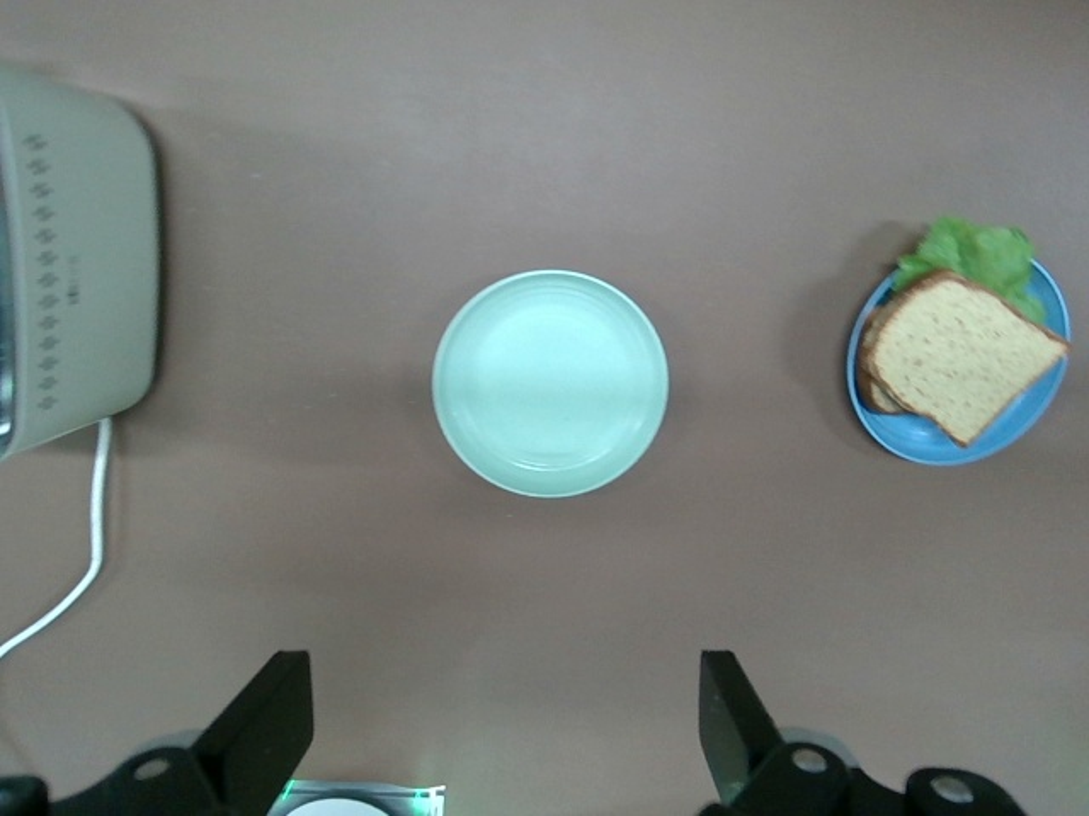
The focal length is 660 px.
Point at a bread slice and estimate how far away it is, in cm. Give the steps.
Position in the image: (955, 352)
Opposite edges: (922, 414), (999, 298)
Size in pixels = √((999 - 922)² + (414 - 298)²) = 139 px
Physical size ≈ 10.9 cm
Distance from the camera = focal length × physical size / size in pixels = 660 × 10.9 / 139 = 51.8 cm
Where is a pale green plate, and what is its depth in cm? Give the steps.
Position in the image: (550, 378)
Opposite edges: (433, 384), (667, 384)
Size in pixels = 667 - 433 = 234 px
Physical size ≈ 20.2 cm
Distance from the camera = focal length × physical size / size in pixels = 660 × 20.2 / 234 = 57.0 cm
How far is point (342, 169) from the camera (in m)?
0.53
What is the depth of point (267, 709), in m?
0.13
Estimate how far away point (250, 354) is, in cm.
56.8
